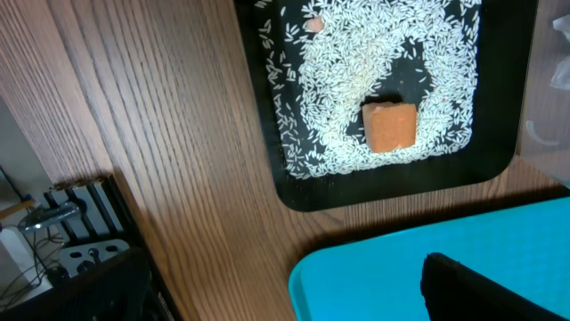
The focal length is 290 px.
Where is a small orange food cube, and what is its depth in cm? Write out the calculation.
Position in the image: (388, 117)
Opposite edges: (364, 127), (415, 127)
Size in the image = 415 − 364 = 51 px
Actual size ≈ 3.9 cm
Distance = focal length × actual size / size in the image = 290 × 3.9 / 51 = 22.2 cm
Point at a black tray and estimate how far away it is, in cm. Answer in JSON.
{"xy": [466, 168], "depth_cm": 26.2}
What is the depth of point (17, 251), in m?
1.145
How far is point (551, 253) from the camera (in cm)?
31.5
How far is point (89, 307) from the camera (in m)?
0.068
